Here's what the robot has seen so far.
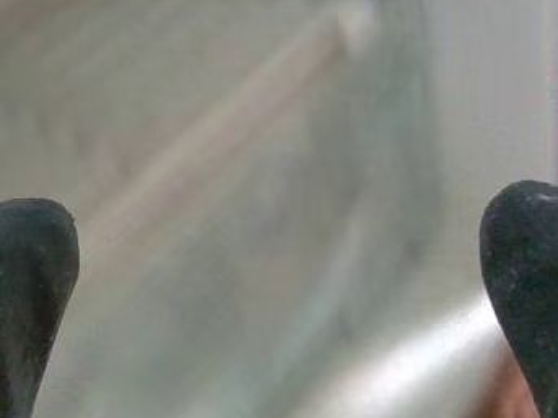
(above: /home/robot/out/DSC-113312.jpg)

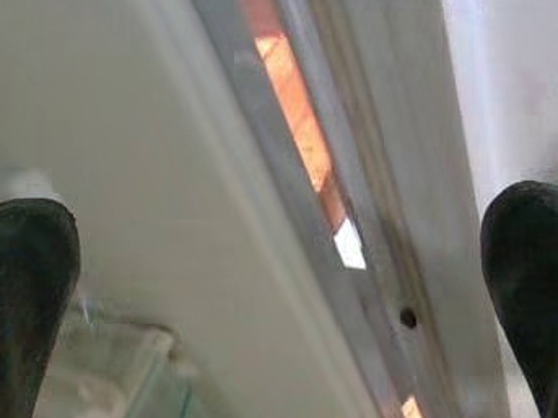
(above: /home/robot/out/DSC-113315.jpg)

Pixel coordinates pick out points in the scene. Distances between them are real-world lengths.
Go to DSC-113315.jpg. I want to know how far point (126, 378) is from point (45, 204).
They're about 208 mm apart.
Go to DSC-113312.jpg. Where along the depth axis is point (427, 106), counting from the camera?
I'd say 410 mm.
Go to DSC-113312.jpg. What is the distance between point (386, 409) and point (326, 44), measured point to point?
I'd say 242 mm.
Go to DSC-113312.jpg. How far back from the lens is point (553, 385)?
83 mm, roughly.
